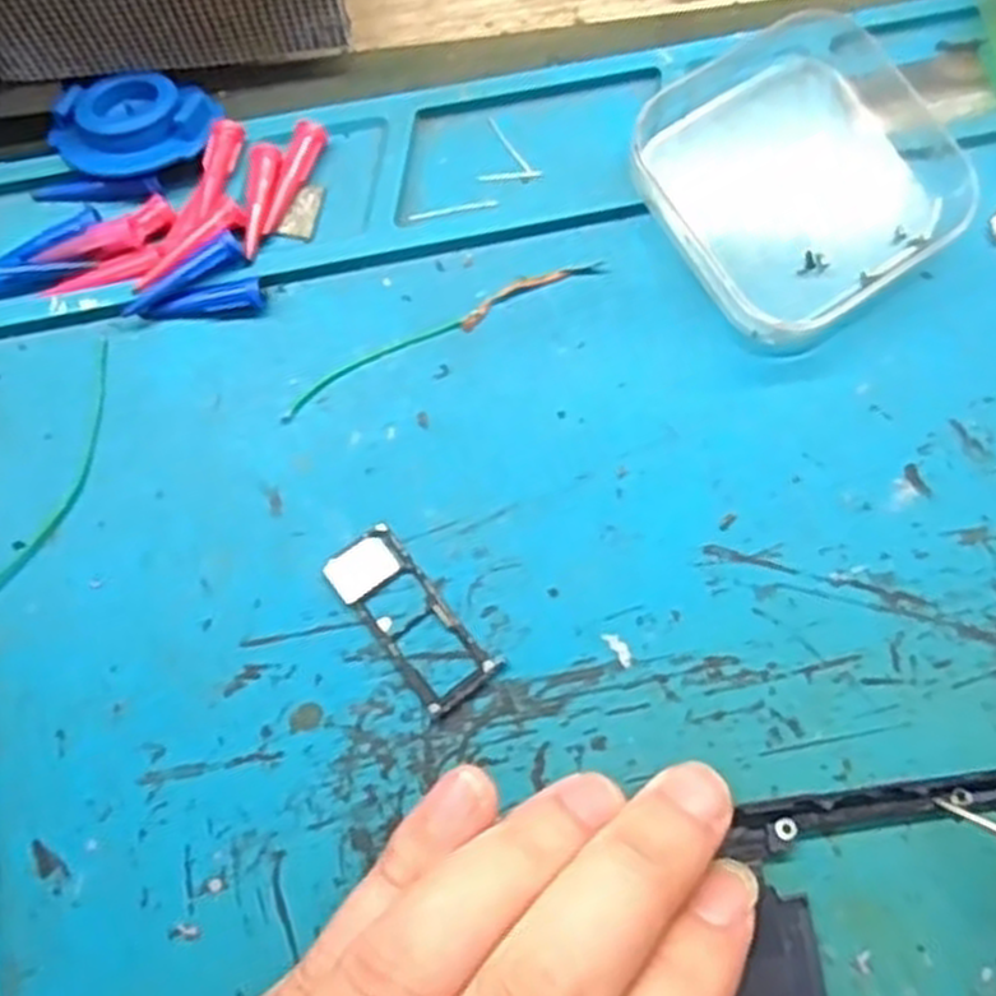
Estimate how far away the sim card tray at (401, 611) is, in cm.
19.5
